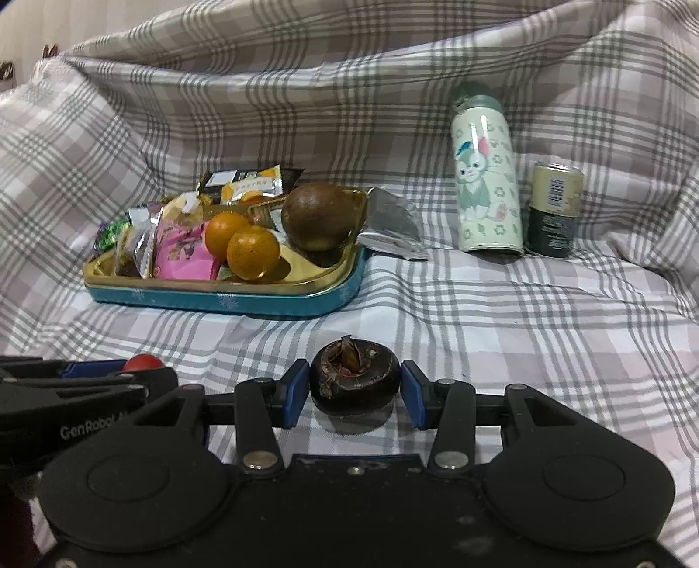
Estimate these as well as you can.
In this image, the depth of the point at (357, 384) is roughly 129mm.
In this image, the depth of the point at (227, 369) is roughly 195mm.
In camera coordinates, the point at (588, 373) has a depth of 176mm.
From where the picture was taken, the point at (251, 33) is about 288mm away.
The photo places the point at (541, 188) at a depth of 279mm.
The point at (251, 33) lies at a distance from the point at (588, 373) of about 477mm.
